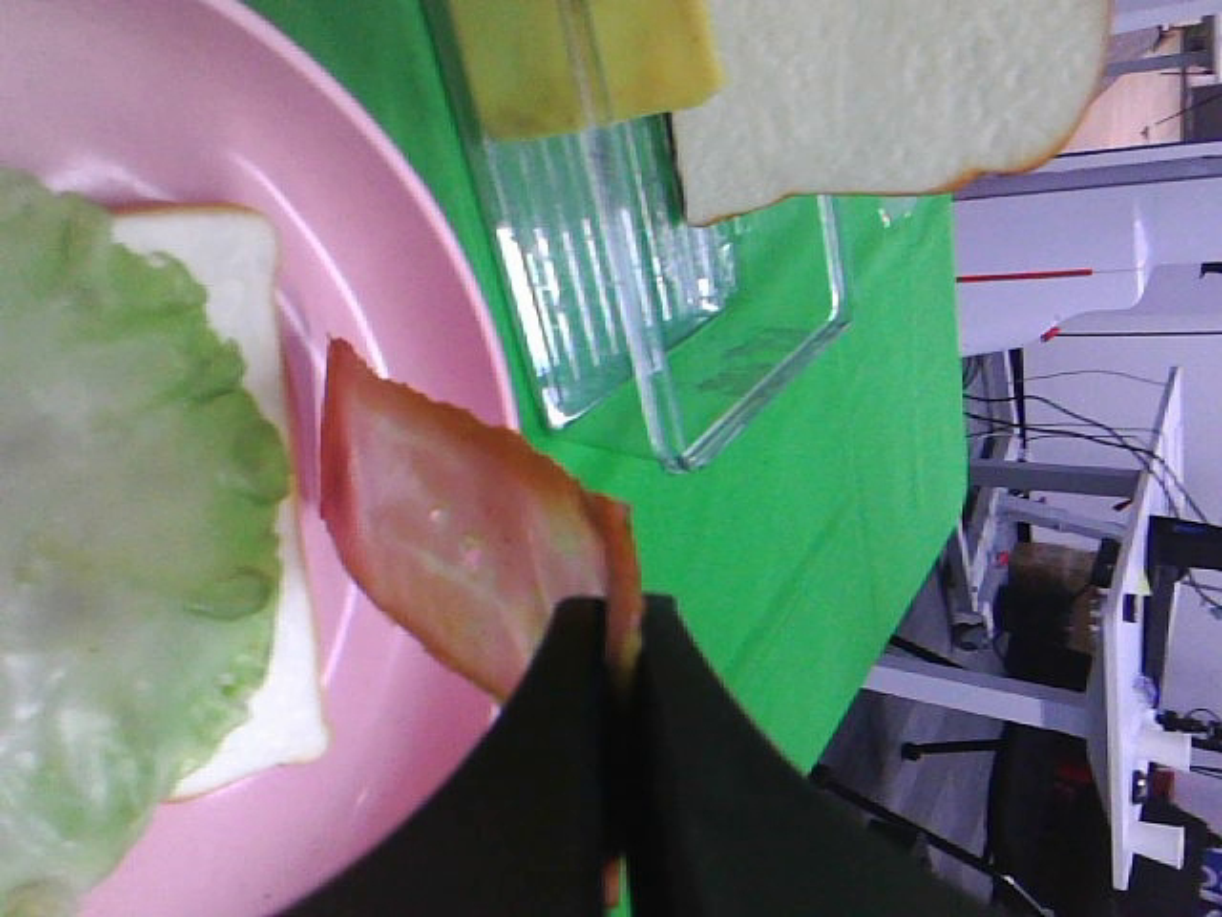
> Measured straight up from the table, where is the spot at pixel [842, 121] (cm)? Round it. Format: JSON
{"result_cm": 6}
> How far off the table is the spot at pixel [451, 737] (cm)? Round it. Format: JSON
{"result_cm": 2}
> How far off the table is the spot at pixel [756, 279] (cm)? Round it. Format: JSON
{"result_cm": 0}
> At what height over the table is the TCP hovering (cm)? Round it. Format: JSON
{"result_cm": 10}
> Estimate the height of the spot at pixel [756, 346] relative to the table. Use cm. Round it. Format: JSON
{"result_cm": 3}
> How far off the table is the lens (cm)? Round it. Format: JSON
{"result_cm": 17}
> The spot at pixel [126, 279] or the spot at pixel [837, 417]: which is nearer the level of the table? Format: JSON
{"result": "spot at pixel [837, 417]"}
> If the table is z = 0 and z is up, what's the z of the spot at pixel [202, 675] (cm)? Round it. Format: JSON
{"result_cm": 3}
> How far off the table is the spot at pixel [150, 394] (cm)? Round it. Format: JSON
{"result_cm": 3}
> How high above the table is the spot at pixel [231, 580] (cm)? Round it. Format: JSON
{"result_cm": 3}
